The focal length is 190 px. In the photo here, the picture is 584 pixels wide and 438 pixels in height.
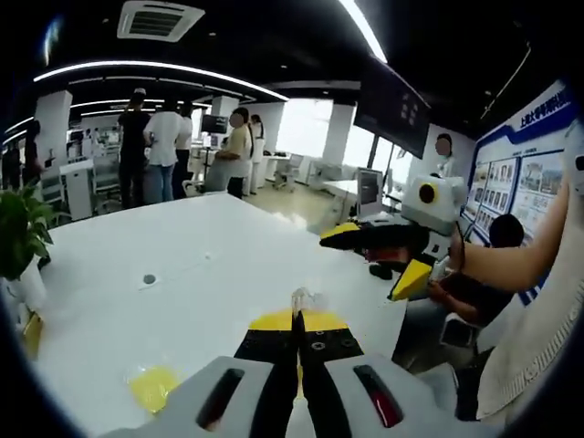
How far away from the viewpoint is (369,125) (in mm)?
685

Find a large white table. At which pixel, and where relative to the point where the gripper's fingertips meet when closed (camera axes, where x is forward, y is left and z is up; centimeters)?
(182, 274), offset (35.2, 32.8, -11.0)

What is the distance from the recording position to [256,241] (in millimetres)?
750

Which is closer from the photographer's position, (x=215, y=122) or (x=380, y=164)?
(x=215, y=122)

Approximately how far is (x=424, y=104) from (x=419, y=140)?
9.17 inches

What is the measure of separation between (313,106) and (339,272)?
5598 mm

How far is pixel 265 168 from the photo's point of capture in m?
4.46

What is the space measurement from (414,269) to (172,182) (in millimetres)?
2869

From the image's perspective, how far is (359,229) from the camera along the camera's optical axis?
0.675 feet

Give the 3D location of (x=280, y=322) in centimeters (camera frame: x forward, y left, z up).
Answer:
(8.5, 0.7, -5.1)

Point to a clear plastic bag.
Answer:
(305, 298)

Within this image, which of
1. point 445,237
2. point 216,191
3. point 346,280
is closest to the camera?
point 445,237

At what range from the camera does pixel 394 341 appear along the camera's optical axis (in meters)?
0.38

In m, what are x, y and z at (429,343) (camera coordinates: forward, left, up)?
(0.742, -0.776, -0.723)

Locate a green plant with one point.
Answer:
(20, 233)

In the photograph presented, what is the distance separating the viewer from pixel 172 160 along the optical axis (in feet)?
6.62

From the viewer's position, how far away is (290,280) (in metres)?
0.57

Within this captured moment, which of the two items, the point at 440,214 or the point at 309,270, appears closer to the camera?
the point at 440,214

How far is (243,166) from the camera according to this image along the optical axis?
211.1 centimetres

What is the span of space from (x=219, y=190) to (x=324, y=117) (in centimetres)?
414.8
